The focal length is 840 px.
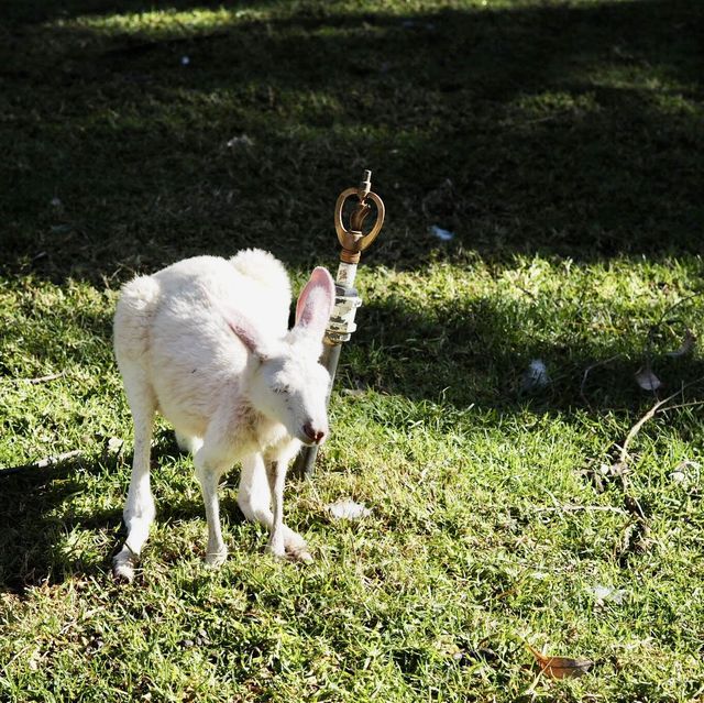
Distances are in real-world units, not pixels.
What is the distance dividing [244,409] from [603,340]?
2198mm

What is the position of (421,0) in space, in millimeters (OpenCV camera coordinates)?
(687, -3451, 8289)

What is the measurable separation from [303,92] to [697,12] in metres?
4.27

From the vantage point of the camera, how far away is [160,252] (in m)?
4.75

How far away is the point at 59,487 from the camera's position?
10.5 feet

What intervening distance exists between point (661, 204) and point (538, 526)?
3019mm

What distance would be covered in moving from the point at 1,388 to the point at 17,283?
0.95 metres

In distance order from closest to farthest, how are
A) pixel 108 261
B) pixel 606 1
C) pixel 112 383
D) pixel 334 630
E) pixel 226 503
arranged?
pixel 334 630 → pixel 226 503 → pixel 112 383 → pixel 108 261 → pixel 606 1

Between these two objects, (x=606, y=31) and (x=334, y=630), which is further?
(x=606, y=31)

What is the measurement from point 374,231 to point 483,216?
264 cm

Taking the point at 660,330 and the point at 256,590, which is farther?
the point at 660,330

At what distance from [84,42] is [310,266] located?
154 inches

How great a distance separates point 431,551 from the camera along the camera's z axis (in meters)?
3.01

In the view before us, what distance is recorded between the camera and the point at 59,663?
2.54m

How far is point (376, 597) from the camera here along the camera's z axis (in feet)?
9.18

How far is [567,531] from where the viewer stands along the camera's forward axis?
3.14m

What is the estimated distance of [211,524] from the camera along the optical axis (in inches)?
110

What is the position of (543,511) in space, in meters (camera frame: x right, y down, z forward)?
(0.73, 0.61, 3.21)

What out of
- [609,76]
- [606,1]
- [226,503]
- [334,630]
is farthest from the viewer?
[606,1]

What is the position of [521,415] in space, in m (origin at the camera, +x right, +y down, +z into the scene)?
(0.74, 0.28, 3.69)

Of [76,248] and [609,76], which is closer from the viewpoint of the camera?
[76,248]

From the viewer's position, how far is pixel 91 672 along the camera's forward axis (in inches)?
99.3

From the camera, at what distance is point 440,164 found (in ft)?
18.8
